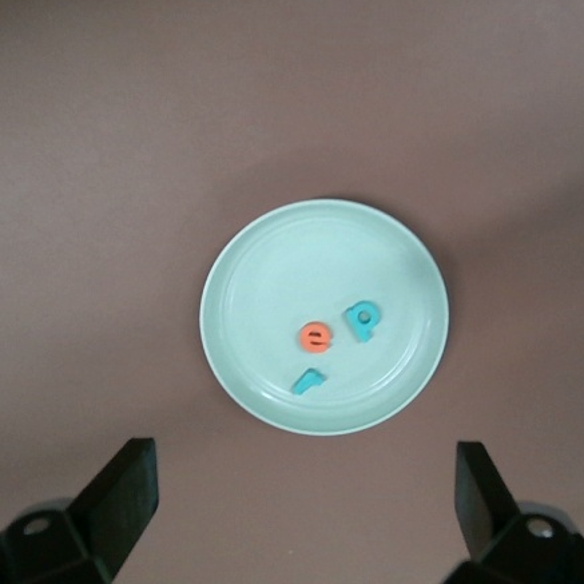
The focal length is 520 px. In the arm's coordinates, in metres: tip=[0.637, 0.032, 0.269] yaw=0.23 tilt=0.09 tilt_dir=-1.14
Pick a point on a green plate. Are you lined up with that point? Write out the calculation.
Green plate: pixel (310, 259)
Going straight down, the gripper lands at: (323, 273)
Error right in the picture: about -0.010 m
Error up in the picture: about 0.011 m
Picture right, in the arm's axes = (cos(yaw), sin(yaw)) = (cos(0.23), sin(0.23)) = (0.974, 0.228)
Picture up, in the arm's axes = (-sin(yaw), cos(yaw)) = (-0.228, 0.974)
Move = error right * picture right + error up * picture up = -0.010 * (0.974, 0.228) + 0.011 * (-0.228, 0.974) = (-0.012, 0.008) m
Goal = tip + move = (0.637, 0.032) + (-0.012, 0.008) = (0.625, 0.040) m
Distance to move = sqrt((-0.012)^2 + 0.008^2) = 0.014 m
Lined up (within 0.02 m)? 0.014 < 0.02, so yes
